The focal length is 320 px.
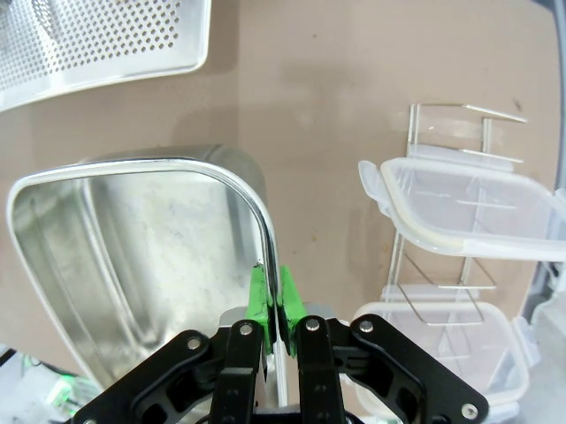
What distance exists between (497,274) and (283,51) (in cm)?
35.7

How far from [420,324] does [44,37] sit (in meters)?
0.561

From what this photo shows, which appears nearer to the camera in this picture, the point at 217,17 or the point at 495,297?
the point at 217,17

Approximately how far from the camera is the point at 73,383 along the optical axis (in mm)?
651

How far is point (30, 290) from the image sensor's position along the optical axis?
1.339ft

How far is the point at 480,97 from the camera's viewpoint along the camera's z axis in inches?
11.02

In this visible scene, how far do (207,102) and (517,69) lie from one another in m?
0.346

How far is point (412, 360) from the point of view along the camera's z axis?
0.087 meters

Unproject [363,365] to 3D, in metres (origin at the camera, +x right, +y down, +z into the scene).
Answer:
(0.028, 0.052, 0.103)

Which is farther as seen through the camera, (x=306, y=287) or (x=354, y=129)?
(x=306, y=287)

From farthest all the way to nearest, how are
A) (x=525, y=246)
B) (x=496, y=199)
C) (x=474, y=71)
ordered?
(x=496, y=199), (x=474, y=71), (x=525, y=246)

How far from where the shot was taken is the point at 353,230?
33.4cm

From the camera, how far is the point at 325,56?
0.285m

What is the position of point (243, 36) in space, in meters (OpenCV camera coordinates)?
(-0.040, -0.181, 0.284)

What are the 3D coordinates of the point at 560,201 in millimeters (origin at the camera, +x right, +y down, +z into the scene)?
(349, -21, 297)

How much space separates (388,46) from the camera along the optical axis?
0.276 meters

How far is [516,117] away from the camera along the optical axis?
0.280 metres

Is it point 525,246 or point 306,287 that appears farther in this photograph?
point 306,287

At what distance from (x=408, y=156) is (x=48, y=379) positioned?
0.956 meters

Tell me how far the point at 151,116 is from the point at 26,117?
0.688 feet

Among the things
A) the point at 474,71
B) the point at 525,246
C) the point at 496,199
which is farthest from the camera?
the point at 496,199

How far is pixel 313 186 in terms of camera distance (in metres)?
0.324

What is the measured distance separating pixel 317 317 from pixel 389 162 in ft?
0.755
